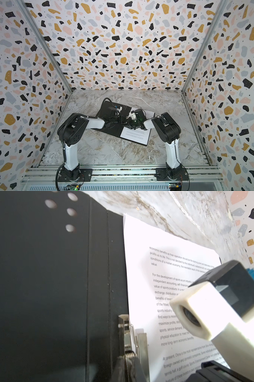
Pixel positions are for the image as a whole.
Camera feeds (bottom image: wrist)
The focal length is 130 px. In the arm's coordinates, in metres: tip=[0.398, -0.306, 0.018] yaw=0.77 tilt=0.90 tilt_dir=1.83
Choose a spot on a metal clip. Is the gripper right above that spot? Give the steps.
Metal clip: at (127, 332)
Where the gripper would land: (121, 365)
Gap right in the image ≈ 0.003 m
Gap up in the image ≈ 0.023 m
Image right, in the arm's axes = (cos(yaw), sin(yaw)) = (cos(0.77), sin(0.77)) = (0.718, 0.696)
Image up, in the arm's axes = (-sin(yaw), cos(yaw)) = (-0.696, 0.718)
Move = gap right × image right + gap up × image up = 0.003 × (0.718, 0.696) + 0.023 × (-0.696, 0.718) = (-0.014, 0.019) m
New position = tip + move = (0.398, -0.306) + (-0.014, 0.019) = (0.384, -0.287) m
Distance to move = √((-0.014)² + 0.019²) = 0.024 m
Lined up (within 0.02 m)? 0.024 ≥ 0.02, so no
